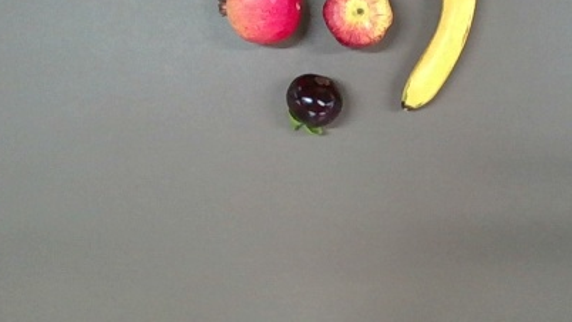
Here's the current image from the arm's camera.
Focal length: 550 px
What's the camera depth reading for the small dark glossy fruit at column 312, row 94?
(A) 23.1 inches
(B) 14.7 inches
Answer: (A) 23.1 inches
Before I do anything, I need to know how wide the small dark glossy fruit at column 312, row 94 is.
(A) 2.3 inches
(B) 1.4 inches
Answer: (A) 2.3 inches
